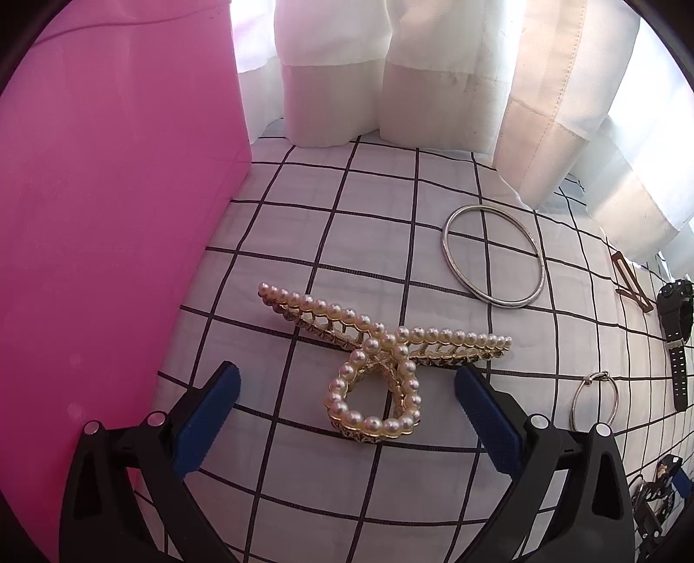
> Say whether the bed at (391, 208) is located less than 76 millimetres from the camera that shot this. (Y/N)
N
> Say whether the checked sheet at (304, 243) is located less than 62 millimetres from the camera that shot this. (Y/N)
N
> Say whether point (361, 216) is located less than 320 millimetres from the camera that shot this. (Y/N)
Y
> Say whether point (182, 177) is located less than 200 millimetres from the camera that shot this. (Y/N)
Y
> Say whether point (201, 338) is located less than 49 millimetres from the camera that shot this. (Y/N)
N
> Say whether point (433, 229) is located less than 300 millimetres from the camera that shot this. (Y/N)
Y
